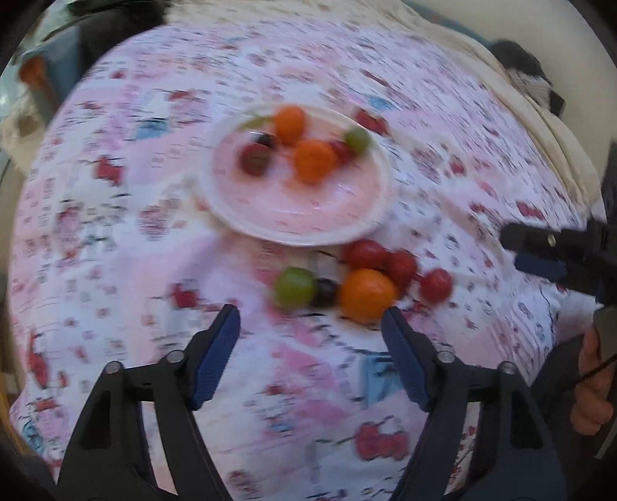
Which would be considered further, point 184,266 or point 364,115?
point 364,115

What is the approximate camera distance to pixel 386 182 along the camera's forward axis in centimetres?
22.4

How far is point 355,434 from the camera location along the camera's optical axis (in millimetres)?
121

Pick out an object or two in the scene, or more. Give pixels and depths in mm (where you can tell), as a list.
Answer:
- green grape [295,285]: 165 mm
- cream blanket [532,127]
- white plate [247,227]: 169 mm

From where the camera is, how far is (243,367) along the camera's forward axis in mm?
146

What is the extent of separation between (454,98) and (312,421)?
1.954 feet

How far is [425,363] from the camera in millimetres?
68

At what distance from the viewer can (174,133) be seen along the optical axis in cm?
21.2

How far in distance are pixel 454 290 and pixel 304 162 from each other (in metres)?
0.188

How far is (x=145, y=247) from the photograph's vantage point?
162mm

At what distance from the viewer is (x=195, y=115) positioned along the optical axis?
0.225 meters

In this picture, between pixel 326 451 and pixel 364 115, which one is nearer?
pixel 326 451

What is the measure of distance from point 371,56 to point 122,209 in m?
0.552

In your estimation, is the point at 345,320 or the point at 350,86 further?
the point at 350,86

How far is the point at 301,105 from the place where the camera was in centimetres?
25.6

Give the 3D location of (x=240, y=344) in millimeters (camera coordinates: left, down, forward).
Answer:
(49, 69, 154)

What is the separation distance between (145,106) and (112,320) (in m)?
0.279

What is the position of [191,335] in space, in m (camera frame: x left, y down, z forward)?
(0.085, 0.063, 0.147)
